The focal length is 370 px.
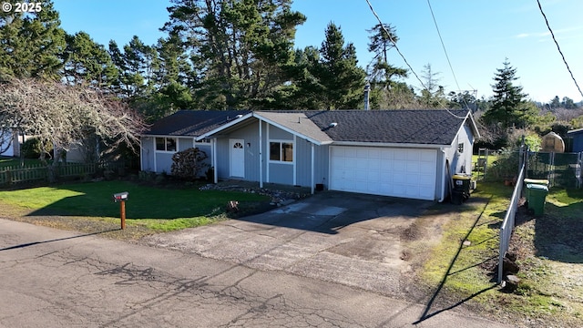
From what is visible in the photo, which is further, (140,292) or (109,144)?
(109,144)

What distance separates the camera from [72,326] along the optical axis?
5.15 meters

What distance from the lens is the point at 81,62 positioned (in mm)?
35625

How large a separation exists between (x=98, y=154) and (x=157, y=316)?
1916 centimetres

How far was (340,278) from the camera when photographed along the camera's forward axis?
23.0 feet

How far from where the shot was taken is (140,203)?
554 inches

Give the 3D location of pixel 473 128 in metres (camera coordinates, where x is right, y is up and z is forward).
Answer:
(9.15, 1.81, 18.83)

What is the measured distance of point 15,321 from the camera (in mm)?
5266

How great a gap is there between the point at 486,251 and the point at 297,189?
883 centimetres

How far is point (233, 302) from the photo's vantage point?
5910mm

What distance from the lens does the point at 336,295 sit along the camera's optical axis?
625 centimetres

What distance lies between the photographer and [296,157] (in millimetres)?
16641

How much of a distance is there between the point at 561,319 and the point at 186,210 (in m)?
10.5

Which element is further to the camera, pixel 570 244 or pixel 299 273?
pixel 570 244

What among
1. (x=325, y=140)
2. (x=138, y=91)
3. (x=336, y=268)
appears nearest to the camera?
(x=336, y=268)

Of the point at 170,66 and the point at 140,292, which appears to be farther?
the point at 170,66

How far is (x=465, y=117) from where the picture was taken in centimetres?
1552

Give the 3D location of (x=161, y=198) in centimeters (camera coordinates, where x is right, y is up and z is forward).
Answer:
(-527, -139, 1520)

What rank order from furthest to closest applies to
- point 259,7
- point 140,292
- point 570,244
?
point 259,7, point 570,244, point 140,292

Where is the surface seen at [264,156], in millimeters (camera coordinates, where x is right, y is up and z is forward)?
(-1254, 361, 17453)

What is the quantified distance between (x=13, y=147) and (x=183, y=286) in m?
34.5

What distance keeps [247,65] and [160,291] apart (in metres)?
29.2

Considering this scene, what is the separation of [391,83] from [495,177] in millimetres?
20838
